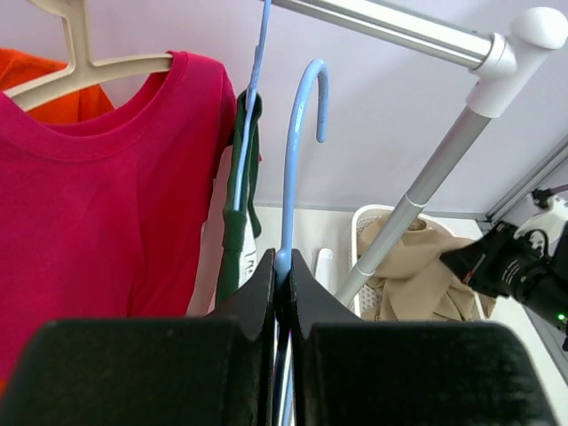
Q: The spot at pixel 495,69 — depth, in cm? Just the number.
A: 21.3
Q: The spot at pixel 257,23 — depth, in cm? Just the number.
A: 49.0
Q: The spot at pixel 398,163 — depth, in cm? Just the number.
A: 75.3
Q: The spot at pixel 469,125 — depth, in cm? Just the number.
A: 24.8
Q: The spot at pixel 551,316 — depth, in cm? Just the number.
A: 37.3
